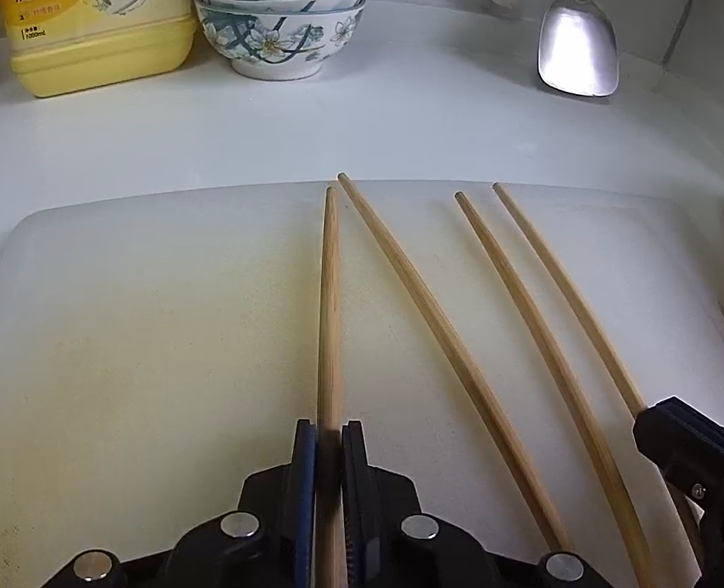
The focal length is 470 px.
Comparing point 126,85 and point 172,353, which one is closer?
point 172,353

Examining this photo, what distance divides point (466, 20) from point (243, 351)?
1.261 feet

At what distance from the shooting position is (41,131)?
234 millimetres

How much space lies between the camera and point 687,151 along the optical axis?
0.373 m

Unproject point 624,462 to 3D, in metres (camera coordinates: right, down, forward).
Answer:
(0.093, 0.057, 0.138)

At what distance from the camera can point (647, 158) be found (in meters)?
0.329

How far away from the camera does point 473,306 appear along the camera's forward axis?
172 millimetres

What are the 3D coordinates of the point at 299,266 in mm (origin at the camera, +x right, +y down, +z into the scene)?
(-23, -10, 173)

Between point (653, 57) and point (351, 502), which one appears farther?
point (653, 57)

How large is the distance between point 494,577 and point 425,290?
11.7 cm

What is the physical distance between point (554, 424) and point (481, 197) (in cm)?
11.7

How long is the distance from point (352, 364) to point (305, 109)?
0.619 ft

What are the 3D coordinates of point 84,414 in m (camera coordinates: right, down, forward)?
(-0.085, 0.037, 0.123)

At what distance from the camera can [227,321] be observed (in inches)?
6.01

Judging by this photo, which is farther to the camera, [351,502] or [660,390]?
[660,390]

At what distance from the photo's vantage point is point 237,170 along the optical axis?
225 mm

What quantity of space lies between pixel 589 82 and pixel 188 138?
13.54 inches

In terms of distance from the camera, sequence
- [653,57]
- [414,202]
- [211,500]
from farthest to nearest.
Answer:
1. [653,57]
2. [414,202]
3. [211,500]

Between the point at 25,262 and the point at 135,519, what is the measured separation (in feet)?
0.385

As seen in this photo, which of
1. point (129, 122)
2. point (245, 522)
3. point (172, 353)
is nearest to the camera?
point (245, 522)

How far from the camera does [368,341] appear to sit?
15.5 centimetres

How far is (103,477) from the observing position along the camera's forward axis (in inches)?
4.42

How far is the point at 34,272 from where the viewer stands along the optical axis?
0.153 meters
